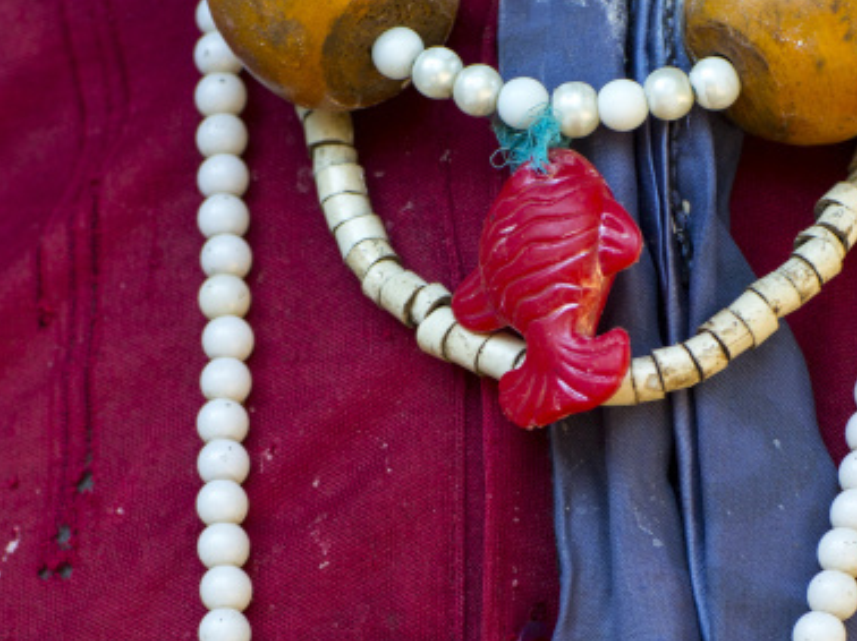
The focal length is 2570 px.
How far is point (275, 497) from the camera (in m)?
0.526
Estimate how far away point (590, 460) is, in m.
0.507
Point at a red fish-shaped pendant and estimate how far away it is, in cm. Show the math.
Pixel: (554, 286)
Endpoints: (549, 422), (556, 148)
Apparent size = √((556 − 549)² + (422 − 148)²) = 274 px
Actual size ≈ 5.1 cm
Distance from the camera = focal length × actual size / apparent size = 2570 × 5.1 / 274 = 47.8 cm
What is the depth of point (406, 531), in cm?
51.6
